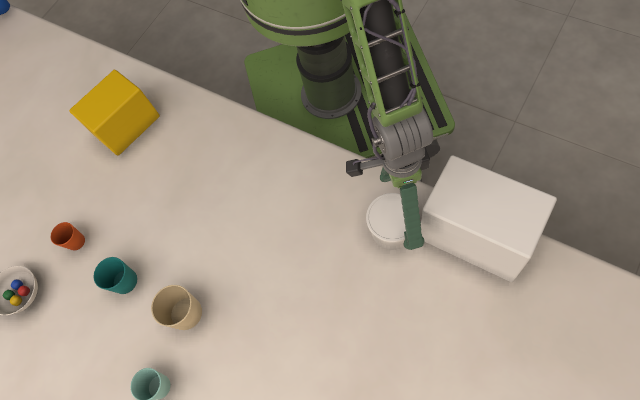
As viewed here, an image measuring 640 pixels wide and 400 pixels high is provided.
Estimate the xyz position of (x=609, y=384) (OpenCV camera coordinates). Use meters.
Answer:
(0.568, 0.362, 1.035)

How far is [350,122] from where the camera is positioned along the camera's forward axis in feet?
5.44

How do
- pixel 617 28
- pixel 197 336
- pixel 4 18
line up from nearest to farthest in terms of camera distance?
pixel 197 336 → pixel 4 18 → pixel 617 28

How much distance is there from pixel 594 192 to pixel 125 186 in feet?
5.46

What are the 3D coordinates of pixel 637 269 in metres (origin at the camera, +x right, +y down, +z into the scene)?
(1.120, 0.245, 1.860)

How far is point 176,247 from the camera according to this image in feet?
4.21

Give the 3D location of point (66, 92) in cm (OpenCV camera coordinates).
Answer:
(-73.4, -31.1, 152.8)

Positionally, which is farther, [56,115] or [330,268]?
[56,115]

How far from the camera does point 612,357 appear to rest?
1.05m

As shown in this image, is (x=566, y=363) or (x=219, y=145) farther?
(x=219, y=145)

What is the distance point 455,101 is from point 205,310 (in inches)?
58.35

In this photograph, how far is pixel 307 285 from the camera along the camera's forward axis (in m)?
1.20

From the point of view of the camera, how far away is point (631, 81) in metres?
2.15

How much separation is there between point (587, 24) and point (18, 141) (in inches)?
88.54

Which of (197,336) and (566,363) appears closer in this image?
(566,363)

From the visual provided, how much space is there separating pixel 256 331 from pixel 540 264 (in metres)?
0.64

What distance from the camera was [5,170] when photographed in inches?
56.96

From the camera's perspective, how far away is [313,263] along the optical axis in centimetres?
121.8

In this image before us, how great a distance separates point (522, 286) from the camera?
113.2 cm

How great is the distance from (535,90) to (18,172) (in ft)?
6.30

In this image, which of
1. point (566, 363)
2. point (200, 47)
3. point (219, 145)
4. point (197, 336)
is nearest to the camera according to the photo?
point (566, 363)

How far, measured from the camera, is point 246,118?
1.40m

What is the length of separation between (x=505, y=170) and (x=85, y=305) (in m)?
1.57
